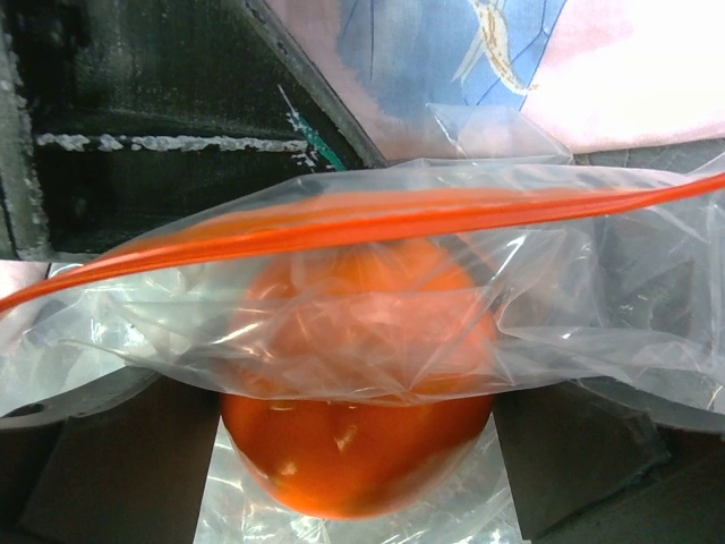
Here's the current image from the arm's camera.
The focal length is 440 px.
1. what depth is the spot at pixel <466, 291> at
10.5cm
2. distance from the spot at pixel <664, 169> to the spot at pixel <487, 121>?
5.8cm
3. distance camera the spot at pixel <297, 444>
10.2cm
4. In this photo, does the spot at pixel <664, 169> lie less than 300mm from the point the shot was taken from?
yes
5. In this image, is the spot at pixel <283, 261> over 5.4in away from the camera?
no
